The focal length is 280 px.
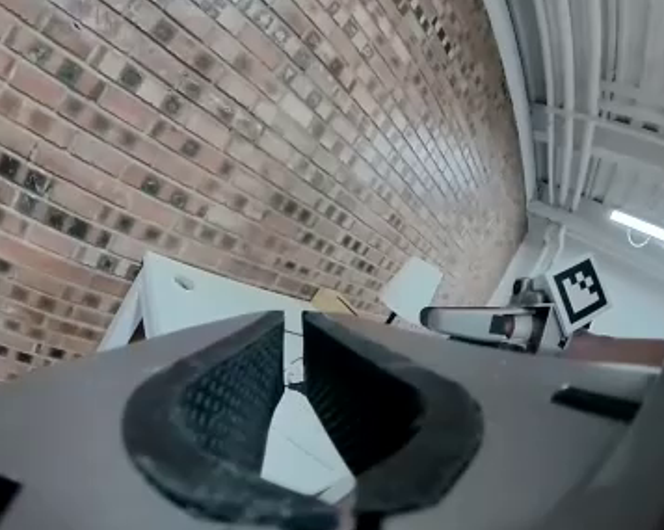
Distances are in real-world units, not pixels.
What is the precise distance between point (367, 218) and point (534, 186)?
2966mm

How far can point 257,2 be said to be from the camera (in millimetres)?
442

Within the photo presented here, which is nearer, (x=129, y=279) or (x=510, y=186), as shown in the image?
(x=129, y=279)

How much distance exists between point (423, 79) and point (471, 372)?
1160 mm

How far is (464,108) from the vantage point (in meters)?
1.199

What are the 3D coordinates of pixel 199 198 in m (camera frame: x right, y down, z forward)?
(-0.334, -0.158, 0.646)

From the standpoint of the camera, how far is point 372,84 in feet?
2.563

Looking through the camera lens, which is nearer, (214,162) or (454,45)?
(214,162)

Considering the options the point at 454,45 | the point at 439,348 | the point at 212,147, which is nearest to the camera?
the point at 439,348

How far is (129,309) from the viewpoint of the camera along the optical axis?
2.082 feet

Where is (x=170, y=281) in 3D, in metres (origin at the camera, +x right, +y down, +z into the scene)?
(-0.373, 0.055, 0.606)

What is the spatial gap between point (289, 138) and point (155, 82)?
38.0 cm

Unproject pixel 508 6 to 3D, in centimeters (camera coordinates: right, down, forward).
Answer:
(124.9, -154.7, 119.1)

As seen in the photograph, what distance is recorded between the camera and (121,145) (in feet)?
1.510

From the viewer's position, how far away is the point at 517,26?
1332 millimetres

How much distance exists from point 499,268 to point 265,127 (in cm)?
355.8

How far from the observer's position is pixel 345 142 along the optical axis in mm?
839

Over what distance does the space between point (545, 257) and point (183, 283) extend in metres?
4.152

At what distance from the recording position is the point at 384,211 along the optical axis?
1166 mm

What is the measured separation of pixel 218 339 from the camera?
0.293 ft

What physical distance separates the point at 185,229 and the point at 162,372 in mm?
697

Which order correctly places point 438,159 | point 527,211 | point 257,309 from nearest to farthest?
1. point 257,309
2. point 438,159
3. point 527,211

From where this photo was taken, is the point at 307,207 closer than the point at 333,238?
Yes
